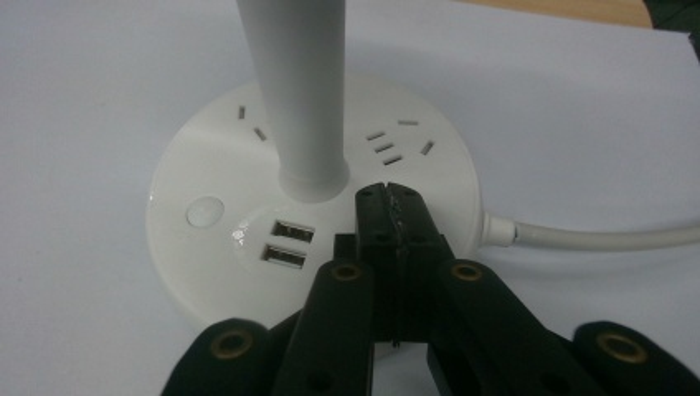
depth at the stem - 7.4 cm
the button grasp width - 1.2 cm
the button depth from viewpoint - 11.9 cm
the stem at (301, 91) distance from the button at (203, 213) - 6.5 cm
